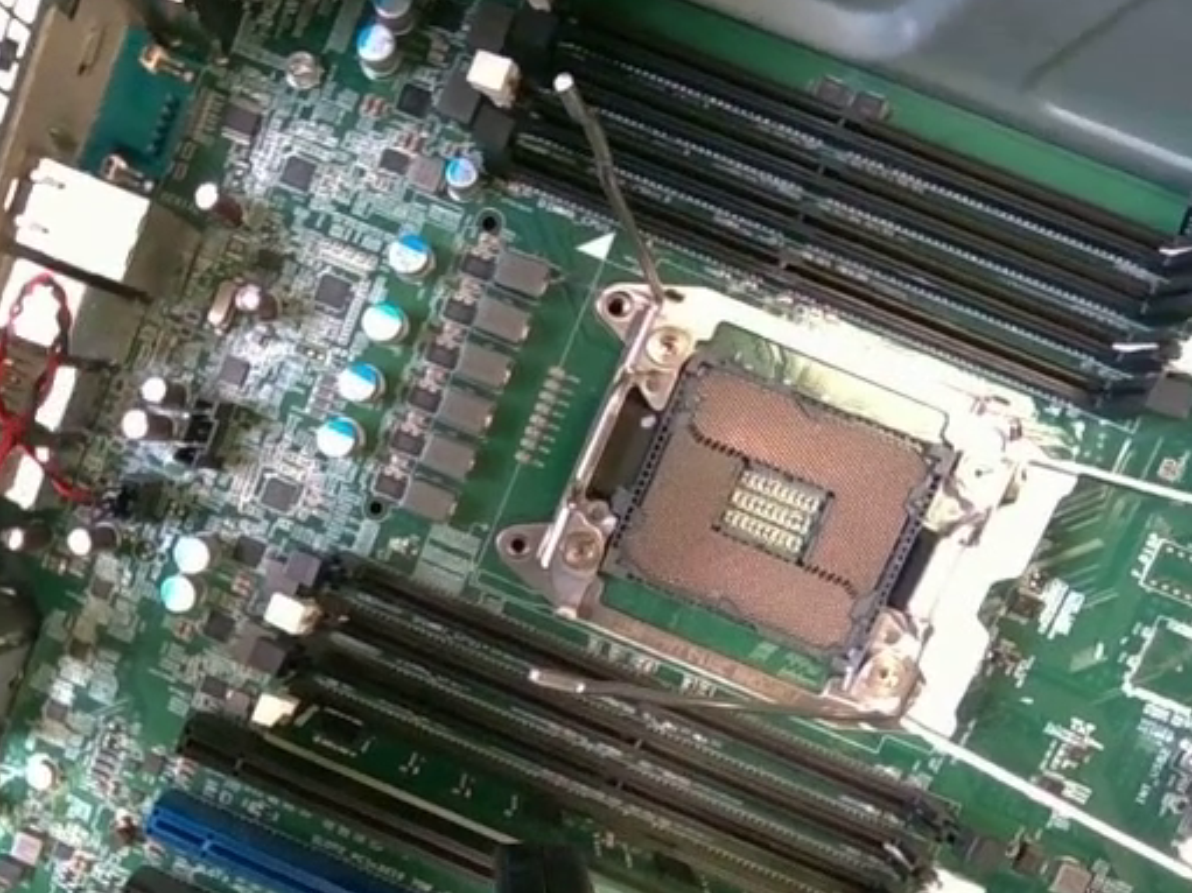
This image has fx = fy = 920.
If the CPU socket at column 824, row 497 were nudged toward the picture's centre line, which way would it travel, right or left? left
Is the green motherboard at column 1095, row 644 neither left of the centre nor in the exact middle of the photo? yes
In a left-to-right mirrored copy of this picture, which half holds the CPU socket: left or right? left
